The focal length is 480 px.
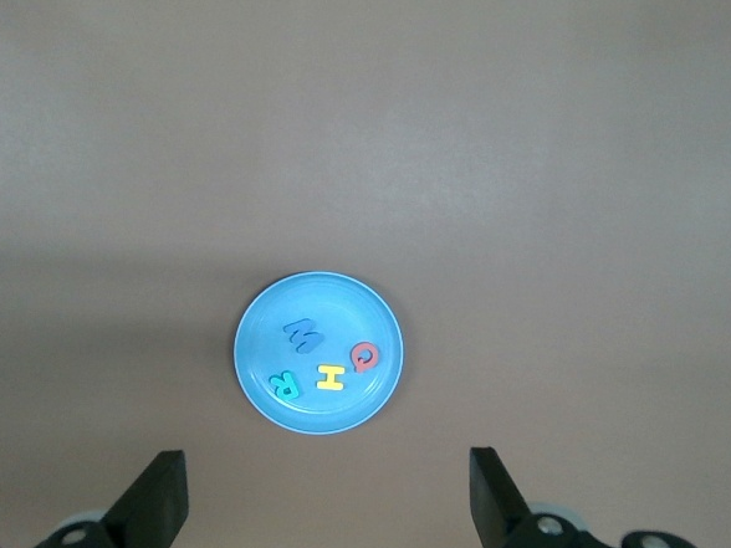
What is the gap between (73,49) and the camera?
0.52m

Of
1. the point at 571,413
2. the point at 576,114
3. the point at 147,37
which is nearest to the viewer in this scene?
the point at 147,37

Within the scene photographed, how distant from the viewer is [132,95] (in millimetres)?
534

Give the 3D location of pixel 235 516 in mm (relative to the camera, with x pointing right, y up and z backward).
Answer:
(-165, -308, -602)

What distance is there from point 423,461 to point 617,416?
0.852 feet

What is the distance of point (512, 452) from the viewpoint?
2.028 ft

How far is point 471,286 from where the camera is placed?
588 millimetres

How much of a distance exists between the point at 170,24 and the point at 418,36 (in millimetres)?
276

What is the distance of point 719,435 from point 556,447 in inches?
8.76

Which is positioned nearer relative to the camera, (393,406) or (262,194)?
(262,194)

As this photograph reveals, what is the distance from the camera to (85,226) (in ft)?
1.79

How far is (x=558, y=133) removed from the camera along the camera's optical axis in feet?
1.89

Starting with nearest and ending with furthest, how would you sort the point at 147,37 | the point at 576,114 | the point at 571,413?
the point at 147,37, the point at 576,114, the point at 571,413

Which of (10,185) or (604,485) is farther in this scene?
(604,485)

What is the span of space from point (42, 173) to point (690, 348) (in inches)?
32.12

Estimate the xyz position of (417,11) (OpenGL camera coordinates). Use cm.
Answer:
(5.8, 29.8, -54.6)

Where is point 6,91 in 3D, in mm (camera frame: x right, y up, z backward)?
(-396, 202, -524)

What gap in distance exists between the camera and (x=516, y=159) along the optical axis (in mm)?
574

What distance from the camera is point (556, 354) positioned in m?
0.61

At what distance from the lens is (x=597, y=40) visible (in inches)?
22.24

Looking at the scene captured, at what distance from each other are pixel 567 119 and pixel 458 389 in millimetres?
352

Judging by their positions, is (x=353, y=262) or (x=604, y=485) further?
(x=604, y=485)

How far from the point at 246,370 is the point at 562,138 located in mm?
465
